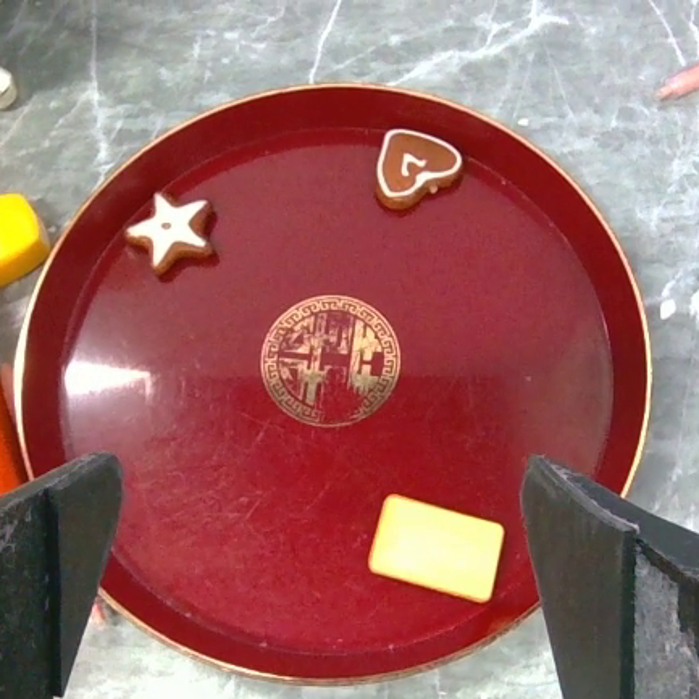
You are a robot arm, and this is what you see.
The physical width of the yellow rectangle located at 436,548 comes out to 3.5 cm.
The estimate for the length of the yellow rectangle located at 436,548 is 5.5 cm.
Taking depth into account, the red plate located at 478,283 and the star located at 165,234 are 16.7 cm apart.
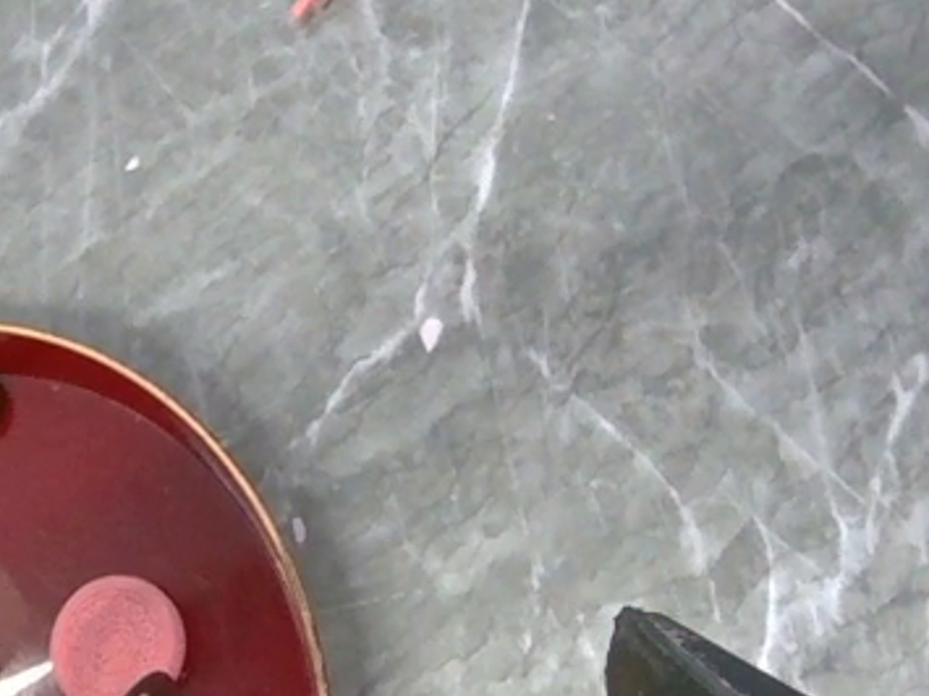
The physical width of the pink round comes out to 4.6 cm.
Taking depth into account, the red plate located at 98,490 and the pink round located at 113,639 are 5.3 cm apart.
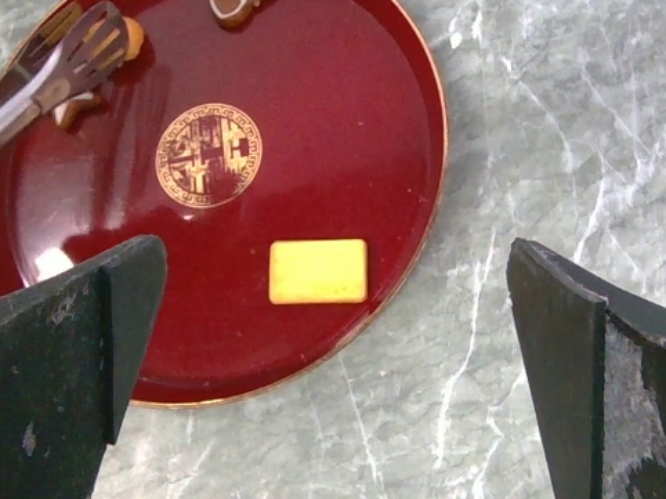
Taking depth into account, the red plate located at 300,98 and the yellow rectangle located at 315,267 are 11.1 cm apart.
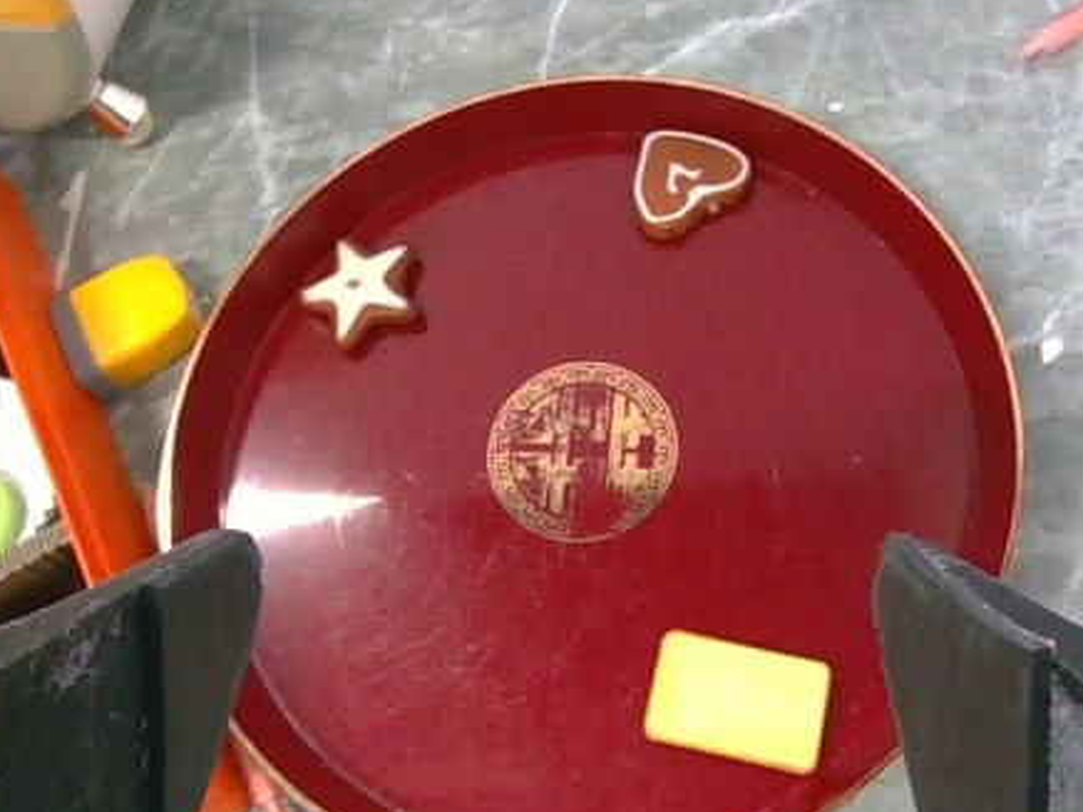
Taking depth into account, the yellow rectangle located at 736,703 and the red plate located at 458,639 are 10.0 cm apart.
